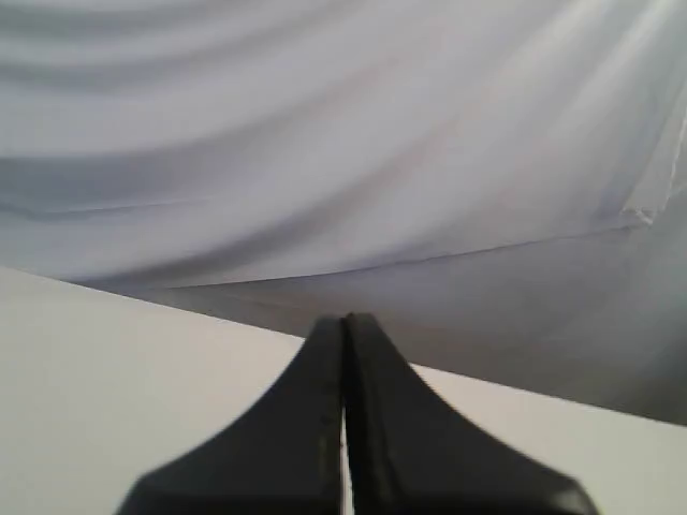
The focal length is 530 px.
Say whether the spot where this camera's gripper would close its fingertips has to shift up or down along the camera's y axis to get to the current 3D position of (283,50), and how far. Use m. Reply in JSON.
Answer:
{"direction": "up", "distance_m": 0.367}

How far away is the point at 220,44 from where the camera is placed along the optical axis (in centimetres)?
97.3

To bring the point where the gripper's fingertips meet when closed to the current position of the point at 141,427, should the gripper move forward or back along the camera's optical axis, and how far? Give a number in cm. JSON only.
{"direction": "forward", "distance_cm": 39.9}

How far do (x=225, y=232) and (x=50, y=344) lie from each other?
51.2 cm

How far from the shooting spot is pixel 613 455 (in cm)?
63.5

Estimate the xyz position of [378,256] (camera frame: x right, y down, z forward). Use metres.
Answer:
(0.077, 0.049, 1.104)

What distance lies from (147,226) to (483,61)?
737 millimetres

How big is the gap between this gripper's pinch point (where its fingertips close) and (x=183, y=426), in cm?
47.0

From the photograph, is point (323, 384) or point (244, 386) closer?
point (323, 384)

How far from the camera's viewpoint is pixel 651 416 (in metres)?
1.21

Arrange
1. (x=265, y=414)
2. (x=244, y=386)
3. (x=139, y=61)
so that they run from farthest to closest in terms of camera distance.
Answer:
(x=139, y=61), (x=244, y=386), (x=265, y=414)

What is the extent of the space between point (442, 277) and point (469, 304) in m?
0.09

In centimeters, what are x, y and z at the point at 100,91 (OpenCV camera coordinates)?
(-45.9, -27.1, 101.5)

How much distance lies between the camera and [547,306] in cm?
114.0

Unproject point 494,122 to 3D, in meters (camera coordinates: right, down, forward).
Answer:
(0.290, -0.211, 1.007)

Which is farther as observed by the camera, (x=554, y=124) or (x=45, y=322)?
(x=554, y=124)

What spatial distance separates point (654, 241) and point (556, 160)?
0.28 m

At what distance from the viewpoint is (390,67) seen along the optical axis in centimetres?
97.3

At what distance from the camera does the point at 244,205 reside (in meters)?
1.07

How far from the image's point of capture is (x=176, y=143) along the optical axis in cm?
103.8

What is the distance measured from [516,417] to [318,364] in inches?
25.76

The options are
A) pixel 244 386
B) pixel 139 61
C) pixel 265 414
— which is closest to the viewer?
pixel 265 414

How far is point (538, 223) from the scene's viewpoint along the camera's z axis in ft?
3.53

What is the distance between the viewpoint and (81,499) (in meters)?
0.43

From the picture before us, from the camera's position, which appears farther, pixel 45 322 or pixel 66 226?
pixel 66 226

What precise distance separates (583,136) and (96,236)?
3.269ft

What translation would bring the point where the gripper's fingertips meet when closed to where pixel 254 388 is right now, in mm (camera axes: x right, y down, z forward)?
(-101, 147, 492)
